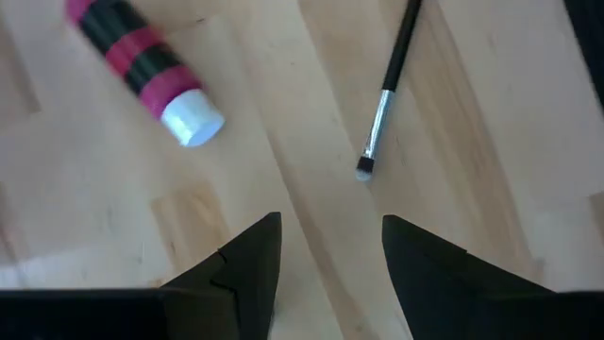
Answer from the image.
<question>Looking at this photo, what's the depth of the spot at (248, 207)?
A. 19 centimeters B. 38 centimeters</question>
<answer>A.</answer>
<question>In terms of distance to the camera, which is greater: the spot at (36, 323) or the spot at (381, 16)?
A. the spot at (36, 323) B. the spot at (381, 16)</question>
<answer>B.</answer>
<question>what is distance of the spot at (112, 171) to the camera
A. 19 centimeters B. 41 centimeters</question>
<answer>A.</answer>
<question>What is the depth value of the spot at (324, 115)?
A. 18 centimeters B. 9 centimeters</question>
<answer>A.</answer>
